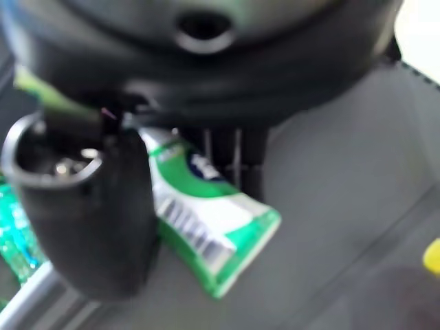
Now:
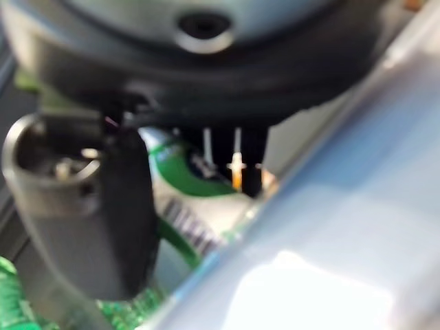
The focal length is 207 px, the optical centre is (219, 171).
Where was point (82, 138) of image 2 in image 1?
on the gripper
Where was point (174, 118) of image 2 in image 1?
on the gripper
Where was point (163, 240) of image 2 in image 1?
on the gripper
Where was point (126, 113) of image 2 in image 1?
on the gripper
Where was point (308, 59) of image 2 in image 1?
on the gripper
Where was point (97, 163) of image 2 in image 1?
on the gripper
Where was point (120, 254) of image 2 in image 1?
on the gripper
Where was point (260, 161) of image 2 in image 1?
on the gripper
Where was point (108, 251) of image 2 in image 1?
on the gripper
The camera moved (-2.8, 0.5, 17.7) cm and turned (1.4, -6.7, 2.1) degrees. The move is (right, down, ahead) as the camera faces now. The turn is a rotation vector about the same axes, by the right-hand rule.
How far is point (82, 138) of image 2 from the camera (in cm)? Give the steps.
In image 1: it moves with the camera, so can't triangulate
Depth by eye ≈ 5.4 cm
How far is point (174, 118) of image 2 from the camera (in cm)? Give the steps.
In image 1: it moves with the camera, so can't triangulate
Depth by eye ≈ 7.1 cm
